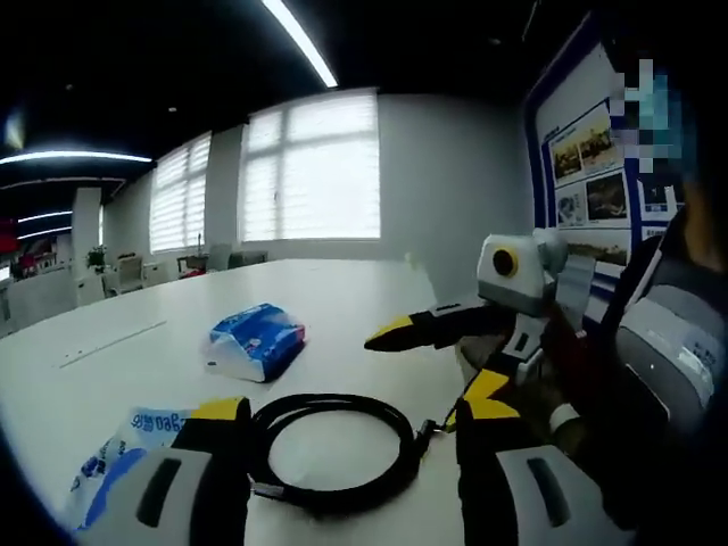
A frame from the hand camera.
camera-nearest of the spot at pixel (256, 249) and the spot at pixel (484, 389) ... the spot at pixel (484, 389)
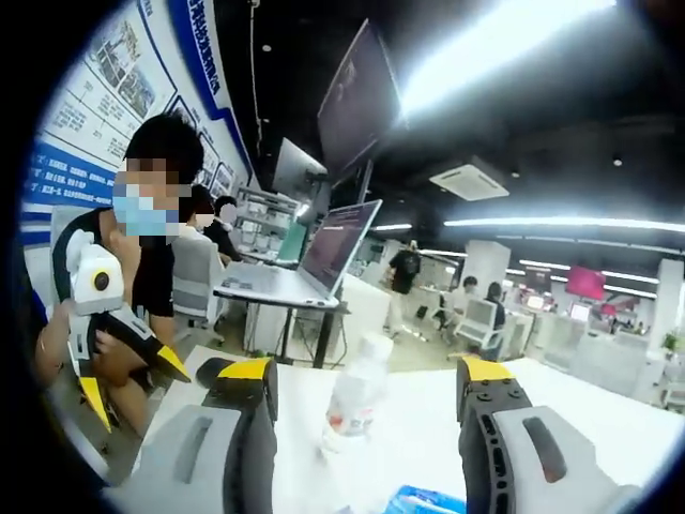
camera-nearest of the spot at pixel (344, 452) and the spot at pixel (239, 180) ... the spot at pixel (344, 452)
